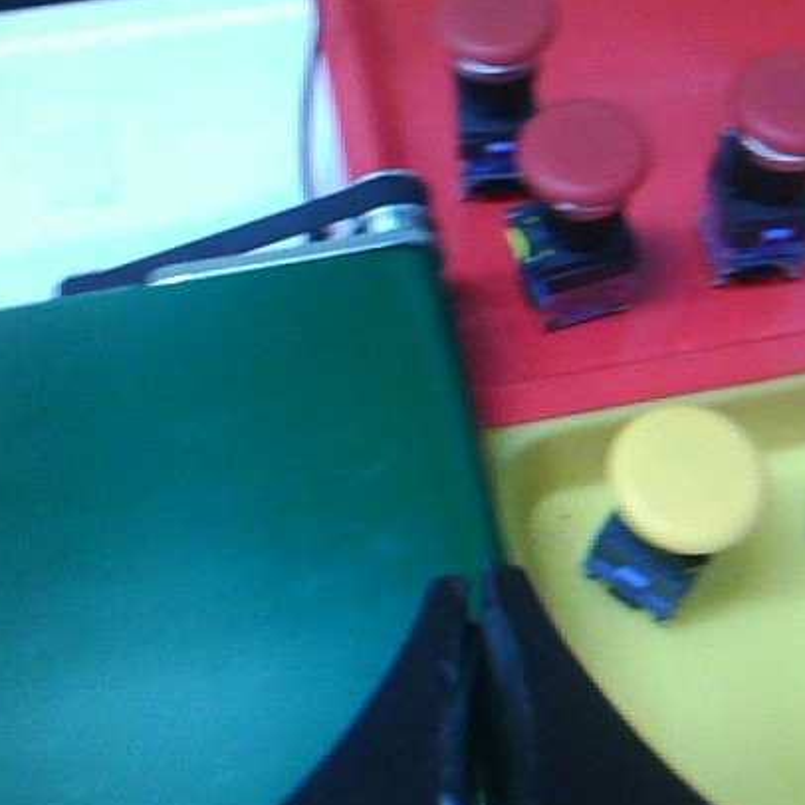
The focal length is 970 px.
- Estimate the distance between the camera and the yellow button seen at (685, 466).
- 23.6 cm
- How far should the jaws open to grab the yellow button seen at (685, 466)?
- 3.6 cm
- Distance, the yellow tray seen at (756, 694) to the red button seen at (800, 104)?
- 17.1 cm
